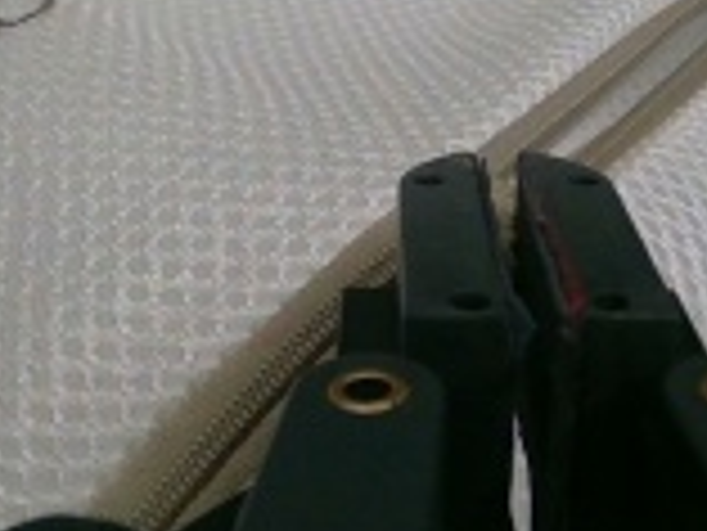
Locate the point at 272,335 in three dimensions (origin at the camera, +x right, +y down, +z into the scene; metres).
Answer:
(-0.010, 0.009, 0.130)

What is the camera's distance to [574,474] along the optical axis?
0.078 meters

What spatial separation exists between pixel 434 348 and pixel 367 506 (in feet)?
0.067

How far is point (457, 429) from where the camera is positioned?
0.261ft

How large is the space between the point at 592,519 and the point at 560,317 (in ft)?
0.053

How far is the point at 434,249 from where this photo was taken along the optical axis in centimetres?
8.9

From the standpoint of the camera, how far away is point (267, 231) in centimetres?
15.1

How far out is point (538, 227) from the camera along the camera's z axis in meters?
0.092

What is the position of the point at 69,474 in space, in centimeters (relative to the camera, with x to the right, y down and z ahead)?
(-3.6, 2.6, 12.9)

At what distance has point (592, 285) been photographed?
0.263 feet

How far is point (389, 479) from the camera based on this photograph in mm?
63

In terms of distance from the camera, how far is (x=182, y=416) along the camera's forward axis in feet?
0.410

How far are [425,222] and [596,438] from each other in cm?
2.7

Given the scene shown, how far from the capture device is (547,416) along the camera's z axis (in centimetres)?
8.4

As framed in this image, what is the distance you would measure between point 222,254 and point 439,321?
7.6 cm

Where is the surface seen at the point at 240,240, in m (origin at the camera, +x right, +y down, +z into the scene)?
(-0.017, -0.004, 0.151)

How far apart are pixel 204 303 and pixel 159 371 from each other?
12 mm
